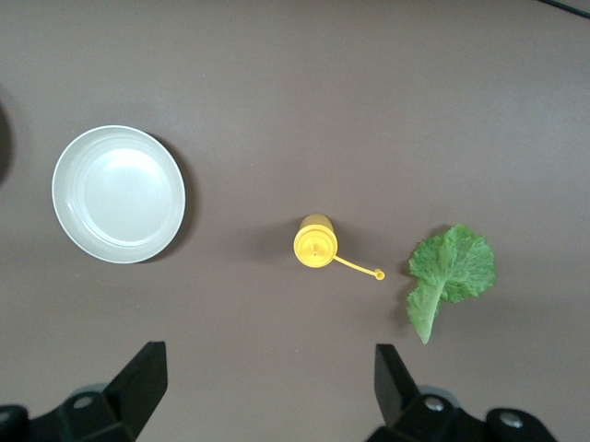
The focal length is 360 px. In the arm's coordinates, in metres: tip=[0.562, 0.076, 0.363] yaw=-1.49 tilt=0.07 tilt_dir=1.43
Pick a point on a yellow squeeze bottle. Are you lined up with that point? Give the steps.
Yellow squeeze bottle: pixel (316, 243)
Where the gripper would land: (299, 258)
Gap right in the image ≈ 0.018 m
Gap up in the image ≈ 0.017 m
Image right, in the arm's axes = (cos(yaw), sin(yaw)) = (cos(-1.49), sin(-1.49)) = (0.081, -0.997)
Image up, in the arm's axes = (-sin(yaw), cos(yaw)) = (0.997, 0.081)
Move = gap right × image right + gap up × image up = 0.018 × (0.081, -0.997) + 0.017 × (0.997, 0.081) = (0.018, -0.017) m
New position = tip + move = (0.562, 0.076) + (0.018, -0.017) = (0.580, 0.059) m
Length of the move = √(0.018² + (-0.017)²) = 0.025 m
Lined up (within 0.02 m)? 0.025 ≥ 0.02, so no
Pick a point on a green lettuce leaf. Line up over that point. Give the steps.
Green lettuce leaf: pixel (452, 264)
Where the gripper would land: (299, 258)
Gap right in the image ≈ 0.207 m
Gap up in the image ≈ -0.036 m
Image right, in the arm's axes = (cos(yaw), sin(yaw)) = (cos(-1.49), sin(-1.49)) = (0.081, -0.997)
Image up, in the arm's axes = (-sin(yaw), cos(yaw)) = (0.997, 0.081)
Move = gap right × image right + gap up × image up = 0.207 × (0.081, -0.997) + (-0.036) × (0.997, 0.081) = (-0.019, -0.209) m
New position = tip + move = (0.562, 0.076) + (-0.019, -0.209) = (0.543, -0.133) m
Length of the move = √((-0.019)² + (-0.209)²) = 0.210 m
Already lined up (within 0.02 m)? 0.210 ≥ 0.02, so no
